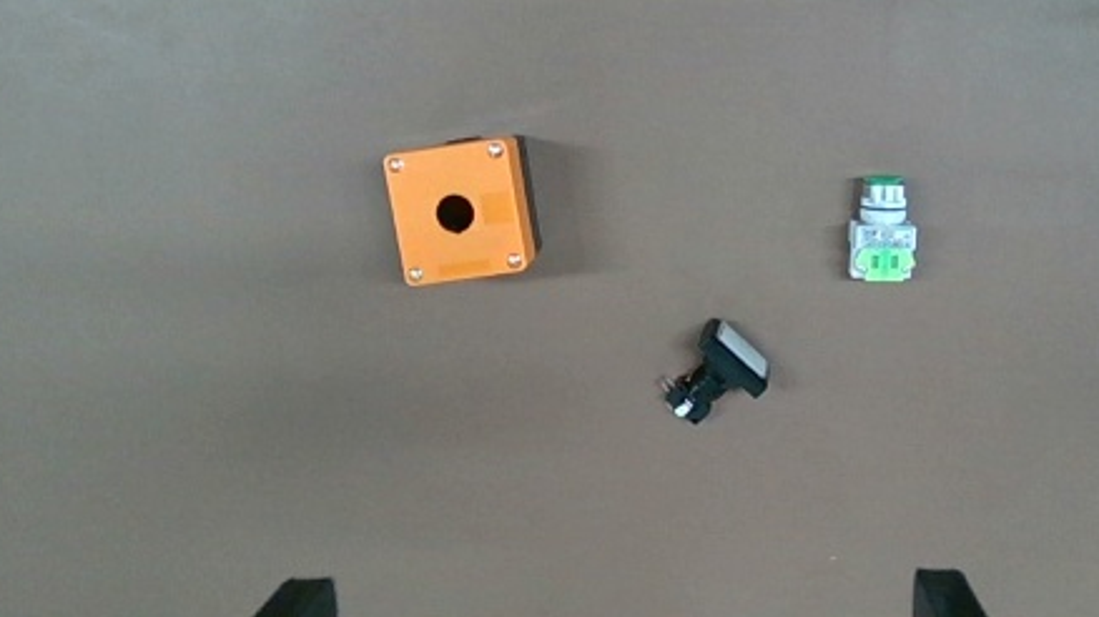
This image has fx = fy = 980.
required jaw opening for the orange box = 7.8 cm
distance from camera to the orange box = 55.1 cm
